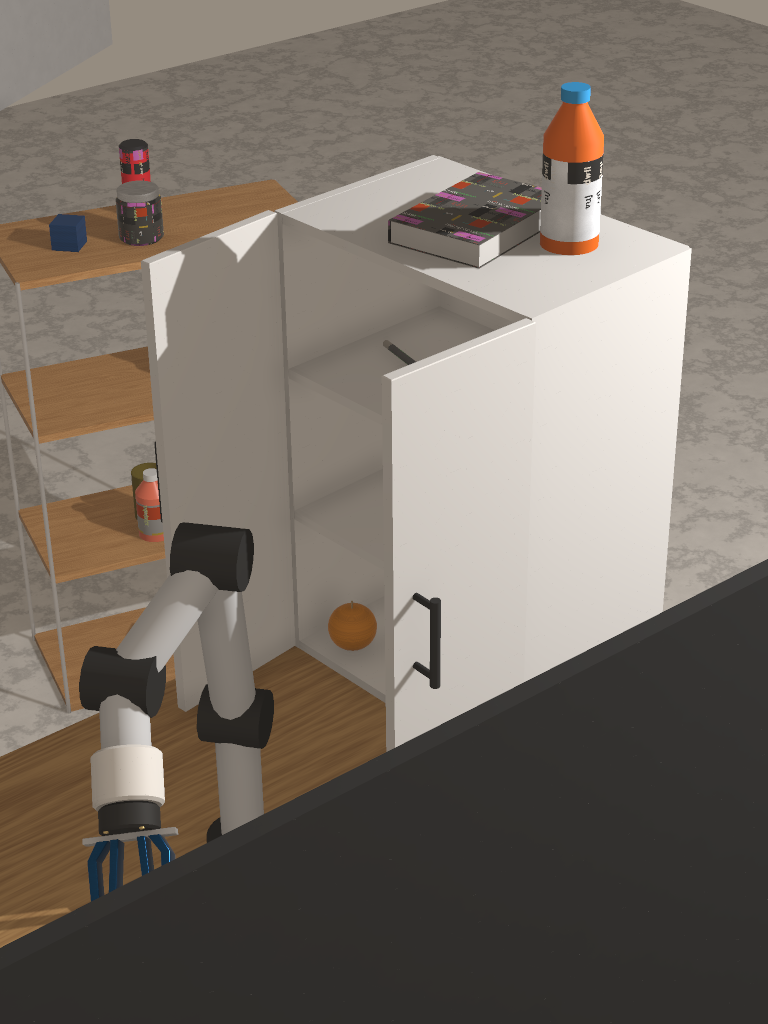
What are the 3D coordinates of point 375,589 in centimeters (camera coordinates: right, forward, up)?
(-1.1, 246.2, -10.1)

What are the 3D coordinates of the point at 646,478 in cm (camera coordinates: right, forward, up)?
(29.3, 210.8, 3.7)

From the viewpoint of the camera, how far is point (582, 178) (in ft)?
6.382

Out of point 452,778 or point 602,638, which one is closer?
point 452,778

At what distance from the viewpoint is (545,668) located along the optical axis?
6.926 ft

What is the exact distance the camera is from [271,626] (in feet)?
7.715

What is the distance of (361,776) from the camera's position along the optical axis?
5.082 ft

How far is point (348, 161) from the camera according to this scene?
6281 mm

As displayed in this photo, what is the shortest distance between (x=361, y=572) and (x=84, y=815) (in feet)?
1.661

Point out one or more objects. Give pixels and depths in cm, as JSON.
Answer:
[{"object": "bottle", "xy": [572, 176], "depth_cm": 194.3}]

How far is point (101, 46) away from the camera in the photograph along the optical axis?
733.2cm

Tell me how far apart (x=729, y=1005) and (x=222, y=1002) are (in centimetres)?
78.5

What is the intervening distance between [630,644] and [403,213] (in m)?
0.578

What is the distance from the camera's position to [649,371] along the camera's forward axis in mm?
2032

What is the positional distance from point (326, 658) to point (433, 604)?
1.707ft

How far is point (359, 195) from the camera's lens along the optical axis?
2.139 meters

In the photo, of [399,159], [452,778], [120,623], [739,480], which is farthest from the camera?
[399,159]
